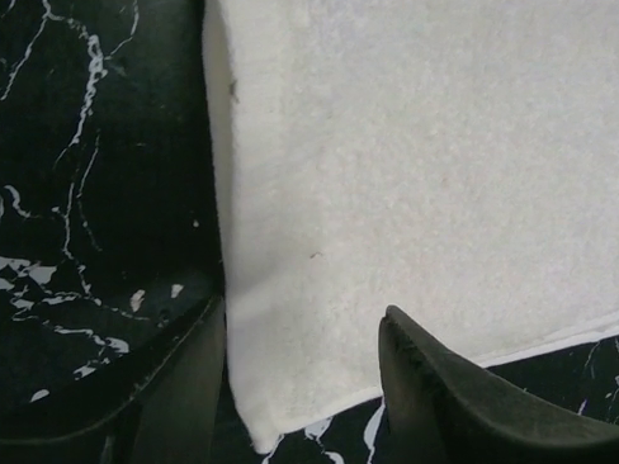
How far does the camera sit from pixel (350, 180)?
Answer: roughly 16.4 centimeters
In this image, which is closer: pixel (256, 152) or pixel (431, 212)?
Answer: pixel (256, 152)
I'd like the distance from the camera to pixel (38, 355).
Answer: roughly 15.9 centimeters
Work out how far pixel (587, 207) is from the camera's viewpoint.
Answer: roughly 21.4 centimeters
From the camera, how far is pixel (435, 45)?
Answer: roughly 15.8 centimeters
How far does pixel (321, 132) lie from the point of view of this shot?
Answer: roughly 15.2 centimeters
